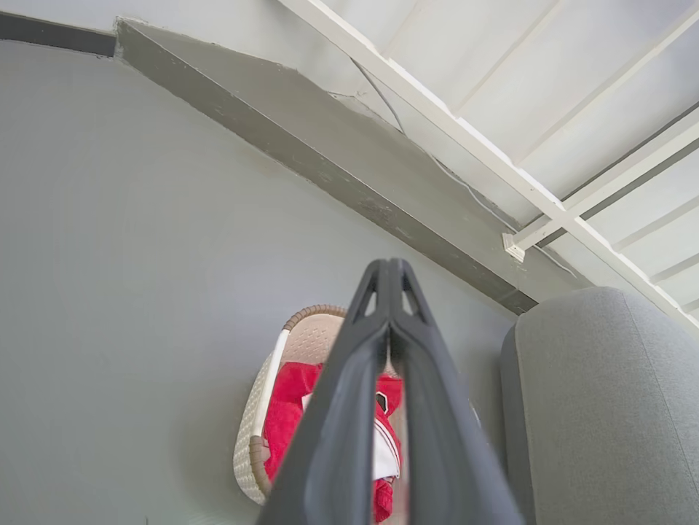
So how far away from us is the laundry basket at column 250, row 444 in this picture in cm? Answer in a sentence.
Along the camera's viewing axis, the laundry basket at column 250, row 444 is 33.3 cm out.
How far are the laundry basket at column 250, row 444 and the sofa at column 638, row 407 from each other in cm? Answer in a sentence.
The distance of the laundry basket at column 250, row 444 from the sofa at column 638, row 407 is about 50.3 cm.
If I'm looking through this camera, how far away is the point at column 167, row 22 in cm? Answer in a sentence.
Measured from the camera, the point at column 167, row 22 is 64.4 cm away.
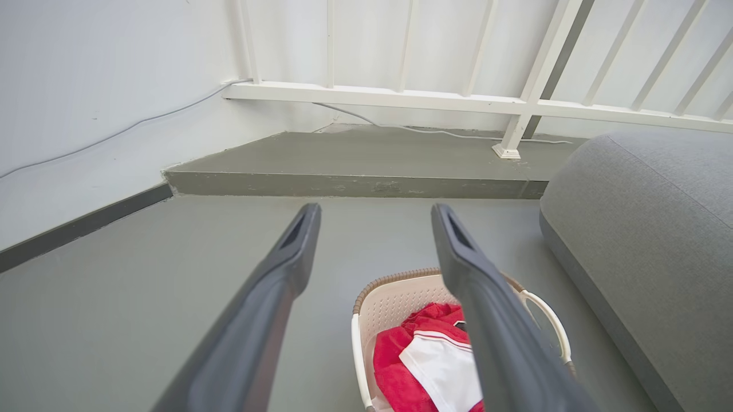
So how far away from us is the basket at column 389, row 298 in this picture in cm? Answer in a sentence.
Along the camera's viewing axis, the basket at column 389, row 298 is 46.4 cm out.
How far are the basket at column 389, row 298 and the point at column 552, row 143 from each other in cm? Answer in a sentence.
The distance of the basket at column 389, row 298 from the point at column 552, row 143 is about 95.2 cm.
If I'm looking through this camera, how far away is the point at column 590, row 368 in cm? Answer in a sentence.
Measured from the camera, the point at column 590, row 368 is 48.3 cm away.
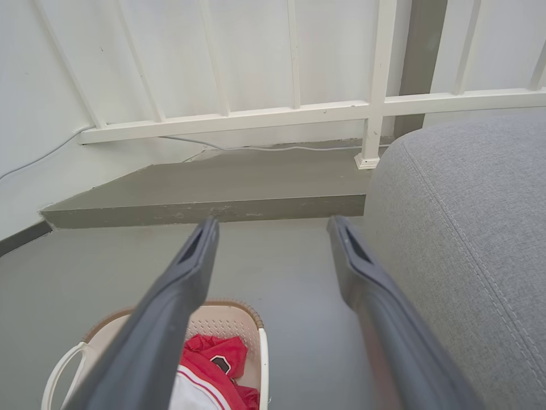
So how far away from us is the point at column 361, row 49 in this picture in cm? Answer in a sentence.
Along the camera's viewing axis, the point at column 361, row 49 is 84.1 cm out.
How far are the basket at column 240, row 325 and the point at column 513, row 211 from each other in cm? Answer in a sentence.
The distance of the basket at column 240, row 325 from the point at column 513, row 211 is about 38.8 cm.
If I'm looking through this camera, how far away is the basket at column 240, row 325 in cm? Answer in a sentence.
Measured from the camera, the basket at column 240, row 325 is 45.4 cm away.
